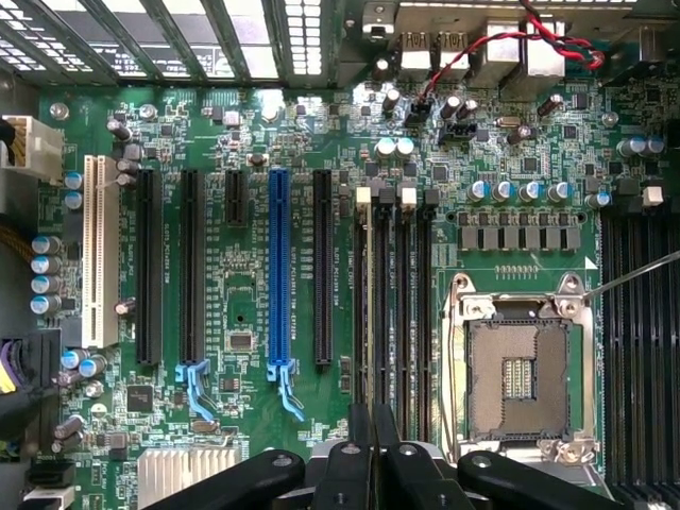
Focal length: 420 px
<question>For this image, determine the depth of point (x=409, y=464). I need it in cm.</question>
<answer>~9.5 cm</answer>
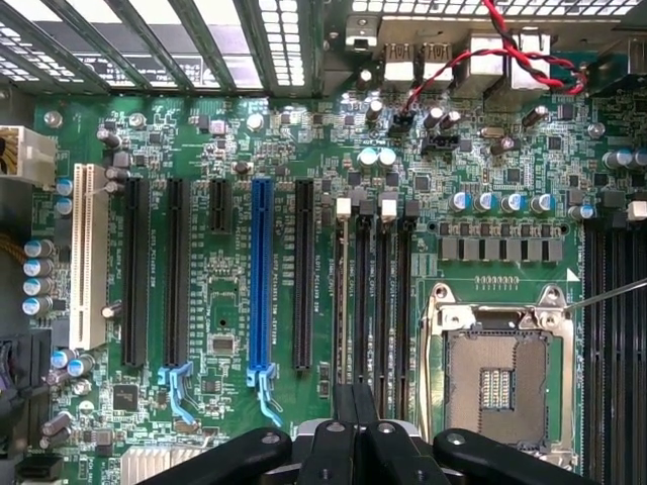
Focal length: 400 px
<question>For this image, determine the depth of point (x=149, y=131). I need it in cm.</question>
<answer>~19.8 cm</answer>
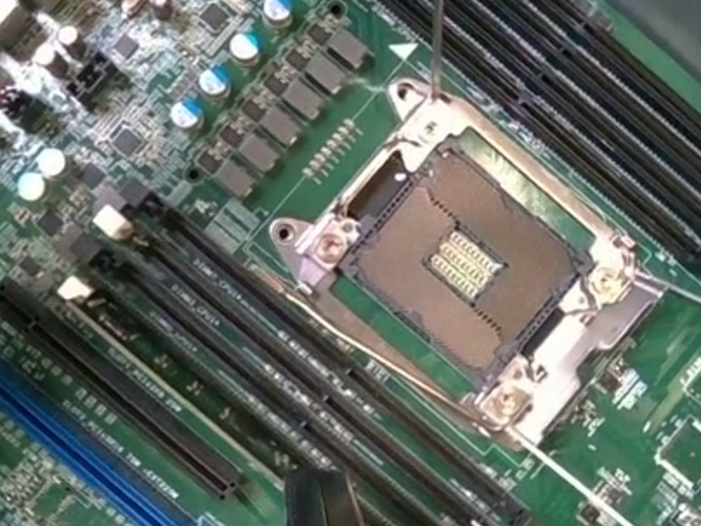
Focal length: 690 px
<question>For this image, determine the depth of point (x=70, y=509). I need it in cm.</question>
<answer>~20.0 cm</answer>
